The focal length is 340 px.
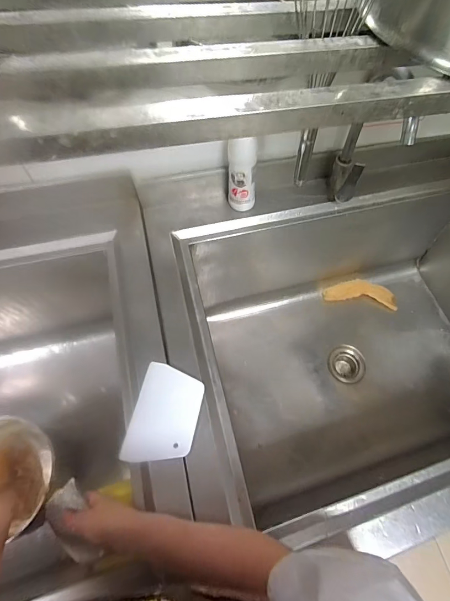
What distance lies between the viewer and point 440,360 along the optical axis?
1048mm

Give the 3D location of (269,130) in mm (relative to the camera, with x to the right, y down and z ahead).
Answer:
(42, -158, 306)

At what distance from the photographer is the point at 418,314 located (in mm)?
1099

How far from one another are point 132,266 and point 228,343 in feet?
1.580

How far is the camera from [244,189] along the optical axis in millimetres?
731

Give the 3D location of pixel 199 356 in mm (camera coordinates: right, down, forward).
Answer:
(-44, 99, 635)

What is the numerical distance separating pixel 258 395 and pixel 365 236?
1.944ft

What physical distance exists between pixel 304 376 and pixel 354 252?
0.432 metres

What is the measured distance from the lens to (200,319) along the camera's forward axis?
67.3cm

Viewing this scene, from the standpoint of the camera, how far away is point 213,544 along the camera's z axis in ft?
1.404

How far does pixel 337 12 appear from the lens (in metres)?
0.382

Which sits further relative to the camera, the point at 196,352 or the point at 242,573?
the point at 196,352

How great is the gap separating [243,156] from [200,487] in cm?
59.3

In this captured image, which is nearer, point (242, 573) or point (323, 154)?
point (242, 573)

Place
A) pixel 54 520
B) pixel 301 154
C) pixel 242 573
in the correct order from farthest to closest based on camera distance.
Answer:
1. pixel 54 520
2. pixel 301 154
3. pixel 242 573

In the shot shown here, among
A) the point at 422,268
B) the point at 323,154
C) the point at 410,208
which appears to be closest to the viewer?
the point at 323,154

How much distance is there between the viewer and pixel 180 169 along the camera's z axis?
2.459 feet

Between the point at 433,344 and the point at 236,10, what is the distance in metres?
1.077

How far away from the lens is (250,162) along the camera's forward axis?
682mm

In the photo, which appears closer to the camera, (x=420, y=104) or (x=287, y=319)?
(x=420, y=104)

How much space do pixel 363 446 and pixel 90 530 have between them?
2.452 feet

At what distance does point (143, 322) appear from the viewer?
652 millimetres

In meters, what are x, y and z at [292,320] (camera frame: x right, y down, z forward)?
(0.229, 0.062, 1.124)
